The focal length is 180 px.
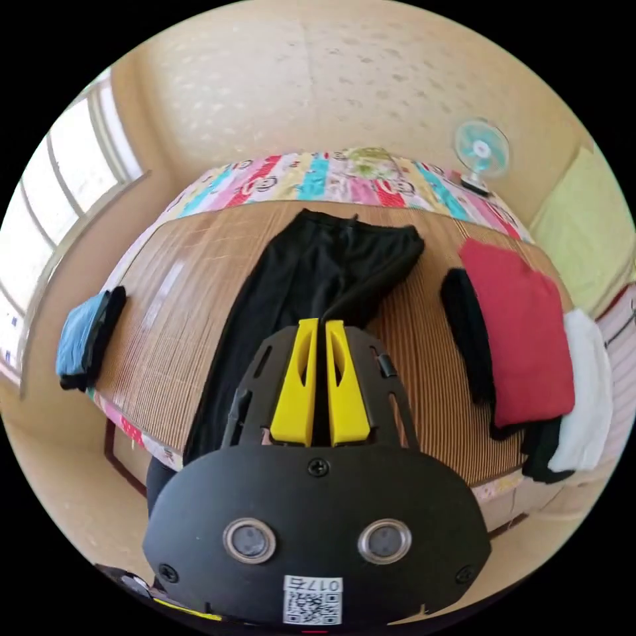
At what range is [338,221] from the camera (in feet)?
1.573

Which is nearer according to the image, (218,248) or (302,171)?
(218,248)

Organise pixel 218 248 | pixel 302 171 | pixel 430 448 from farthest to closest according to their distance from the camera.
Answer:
pixel 302 171 → pixel 218 248 → pixel 430 448

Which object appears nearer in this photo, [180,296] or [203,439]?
[203,439]

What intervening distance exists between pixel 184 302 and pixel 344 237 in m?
0.459

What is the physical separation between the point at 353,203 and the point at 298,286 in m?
0.424

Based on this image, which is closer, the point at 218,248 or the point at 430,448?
the point at 430,448

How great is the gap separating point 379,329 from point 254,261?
0.357 m

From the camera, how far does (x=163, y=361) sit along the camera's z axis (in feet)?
1.144

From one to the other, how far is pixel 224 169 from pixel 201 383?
55.96 inches

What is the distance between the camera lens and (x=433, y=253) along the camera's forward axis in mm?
428

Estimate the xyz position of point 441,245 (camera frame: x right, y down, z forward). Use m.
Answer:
(0.365, -0.234, 0.442)

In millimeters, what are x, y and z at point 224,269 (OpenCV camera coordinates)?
(-254, -153, 459)

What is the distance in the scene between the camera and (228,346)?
349 millimetres

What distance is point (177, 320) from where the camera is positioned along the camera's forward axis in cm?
39.9

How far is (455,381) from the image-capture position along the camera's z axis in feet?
0.939

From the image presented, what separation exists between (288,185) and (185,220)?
0.493 metres

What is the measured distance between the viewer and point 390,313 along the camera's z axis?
0.359 metres

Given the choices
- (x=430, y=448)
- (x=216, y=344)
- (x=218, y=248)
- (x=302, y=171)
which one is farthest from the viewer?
(x=302, y=171)

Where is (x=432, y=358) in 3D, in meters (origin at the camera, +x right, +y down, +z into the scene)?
(0.220, 0.061, 0.310)

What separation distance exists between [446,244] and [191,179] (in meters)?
1.852

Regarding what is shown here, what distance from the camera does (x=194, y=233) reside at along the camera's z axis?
0.575 metres

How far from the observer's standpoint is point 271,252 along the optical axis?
0.453m
